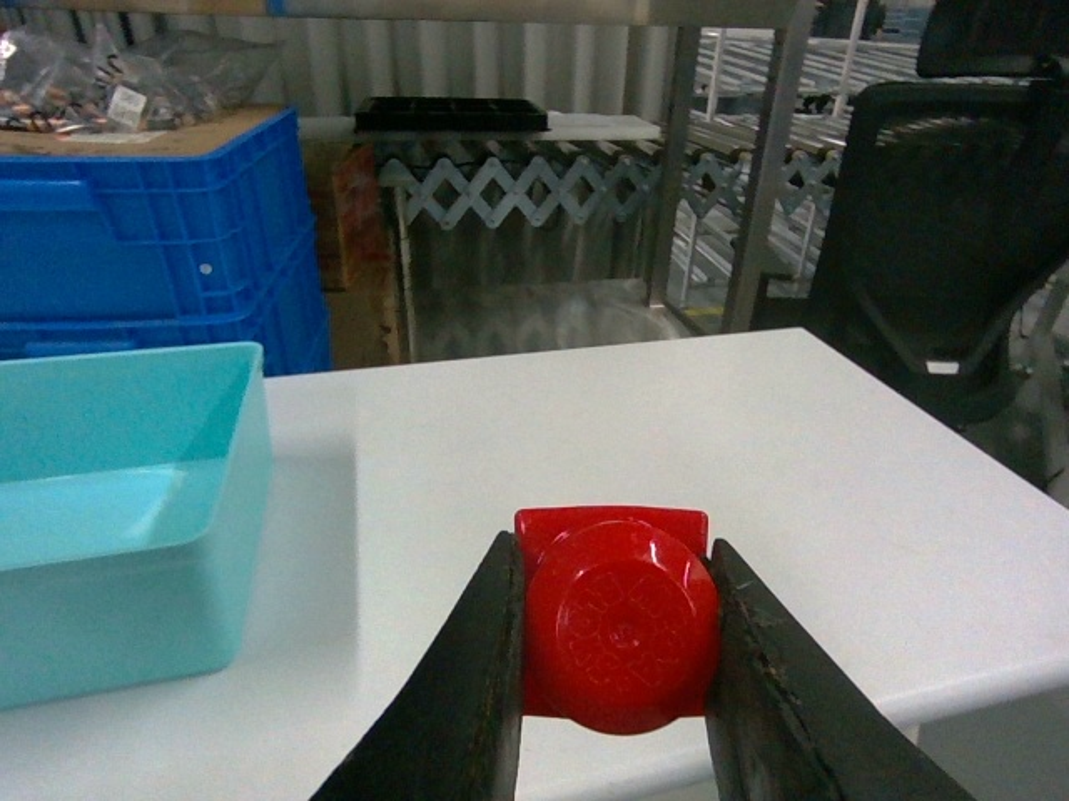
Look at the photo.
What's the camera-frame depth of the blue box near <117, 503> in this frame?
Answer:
19.9 inches
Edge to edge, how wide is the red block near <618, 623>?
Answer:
1.0 inches
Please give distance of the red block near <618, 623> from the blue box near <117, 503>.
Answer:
21.1 inches
